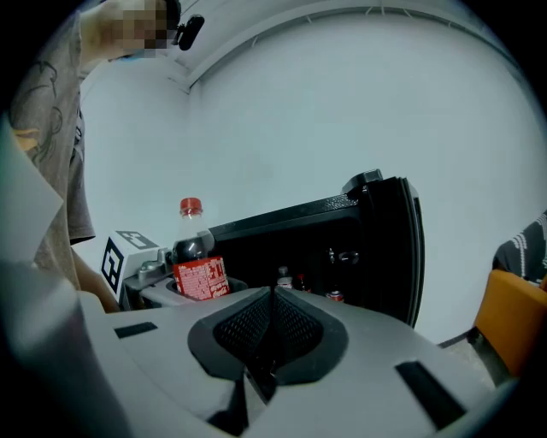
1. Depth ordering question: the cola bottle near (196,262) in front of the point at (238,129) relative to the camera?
Yes
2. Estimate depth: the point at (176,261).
12.7 cm
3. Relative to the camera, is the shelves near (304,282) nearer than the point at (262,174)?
Yes
